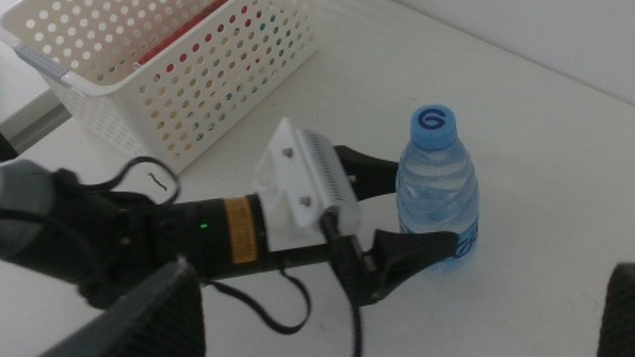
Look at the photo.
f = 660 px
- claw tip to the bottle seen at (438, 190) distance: 359 mm
